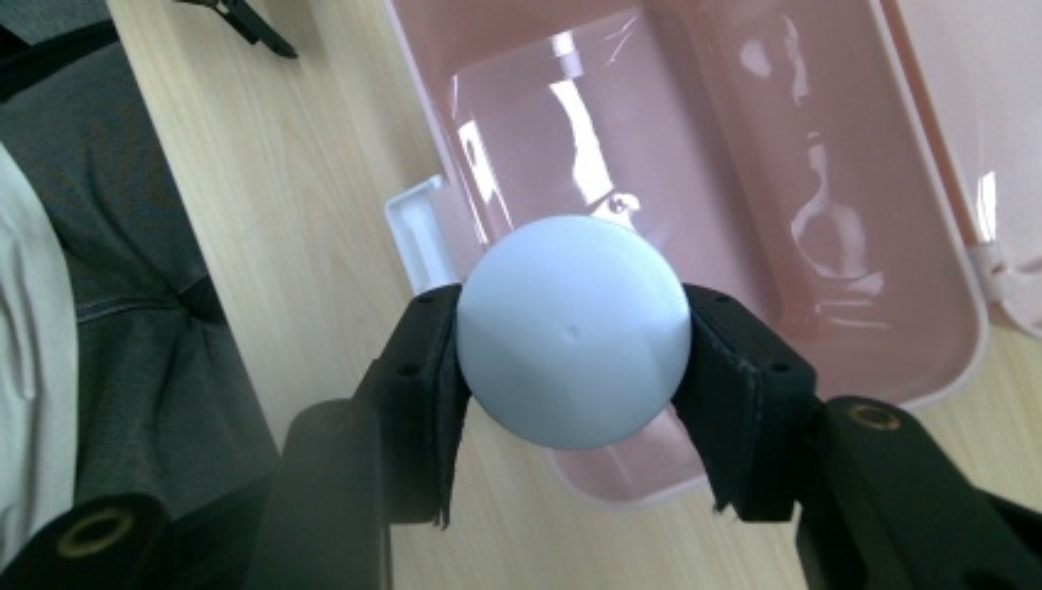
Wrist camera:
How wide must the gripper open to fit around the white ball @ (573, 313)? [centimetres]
~3.9cm
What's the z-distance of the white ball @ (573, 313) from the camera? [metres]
~0.088m
